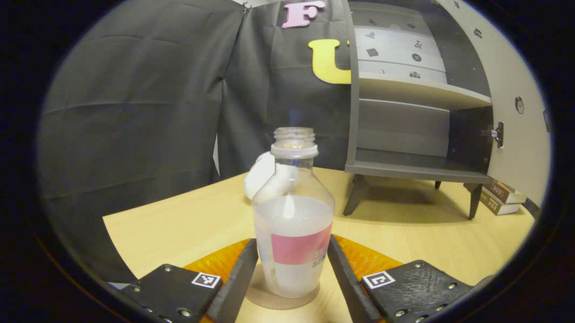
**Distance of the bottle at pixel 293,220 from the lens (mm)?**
About 104 mm from the camera.

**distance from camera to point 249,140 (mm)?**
That's 947 mm.

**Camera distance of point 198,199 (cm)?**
44.6 cm from the camera.

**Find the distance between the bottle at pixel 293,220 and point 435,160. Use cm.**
Approximately 52.2 cm.

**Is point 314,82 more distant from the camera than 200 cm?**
No.

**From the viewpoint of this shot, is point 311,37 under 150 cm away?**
Yes.

